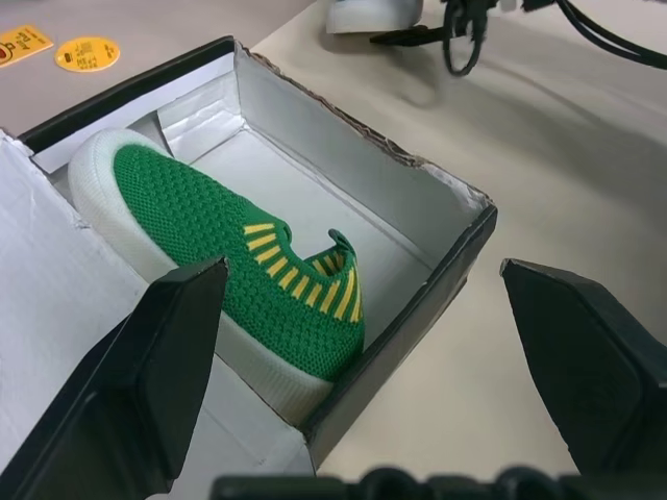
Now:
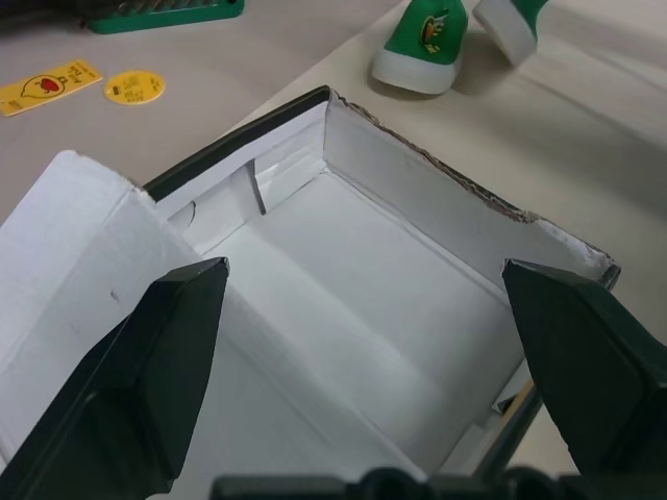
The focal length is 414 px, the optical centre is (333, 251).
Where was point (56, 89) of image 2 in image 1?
[4, 55]
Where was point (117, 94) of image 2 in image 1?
[69, 61]
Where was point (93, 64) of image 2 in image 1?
[42, 29]
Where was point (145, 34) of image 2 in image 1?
out of view
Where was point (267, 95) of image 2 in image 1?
hidden
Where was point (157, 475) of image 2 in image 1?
on the gripper
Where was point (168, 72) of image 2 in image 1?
[123, 38]
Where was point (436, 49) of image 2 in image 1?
out of view
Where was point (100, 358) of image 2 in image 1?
on the gripper
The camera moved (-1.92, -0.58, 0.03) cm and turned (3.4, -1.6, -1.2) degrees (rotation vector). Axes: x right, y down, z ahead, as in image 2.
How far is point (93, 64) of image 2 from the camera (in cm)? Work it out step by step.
Same point in image 1: (42, 29)
Lens distortion: small
With the camera's turn undone = (42, 29) rotated by (-3.4, 1.6, 1.2) degrees = (71, 58)
Parallax in x = 71 − 93 = -22 px
Pixels from centre = 71 − 333 = -262 px
Depth = (focal length × move right − pixels from centre × move ahead) / parallax = (414 × (-1.92) − (-262) × 0.03) / (-22) = (-794.88 − (-7.86)) / (-22) = -787.02 / (-22) = 35.8 cm
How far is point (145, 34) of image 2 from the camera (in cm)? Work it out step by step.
Same point in image 1: out of view, so can't triangulate
Depth ≈ 38.2 cm
